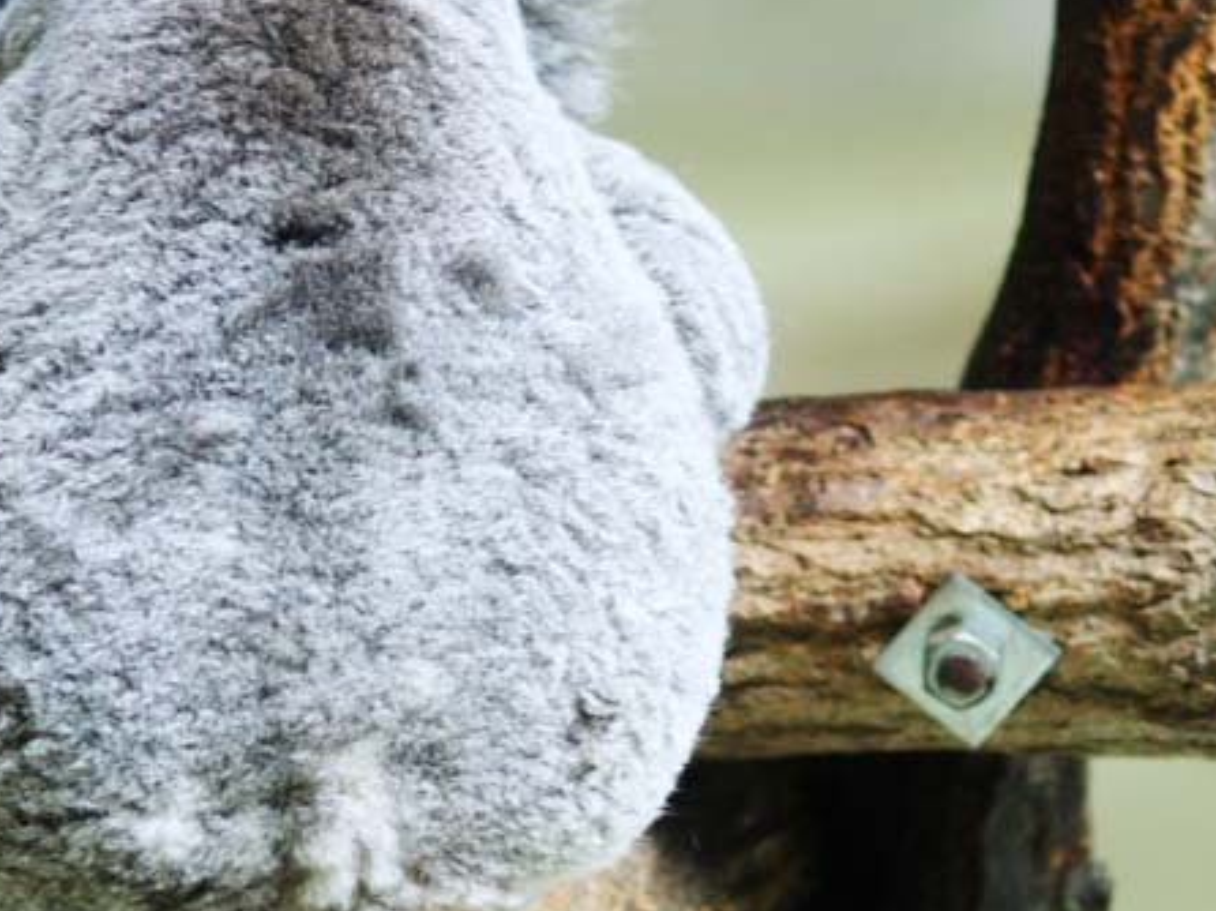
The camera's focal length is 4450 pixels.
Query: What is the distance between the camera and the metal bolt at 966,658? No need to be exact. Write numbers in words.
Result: two hundred four centimetres
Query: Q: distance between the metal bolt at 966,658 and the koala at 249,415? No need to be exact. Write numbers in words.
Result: forty-one centimetres
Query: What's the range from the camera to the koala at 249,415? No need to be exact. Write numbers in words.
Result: one hundred eighty-three centimetres
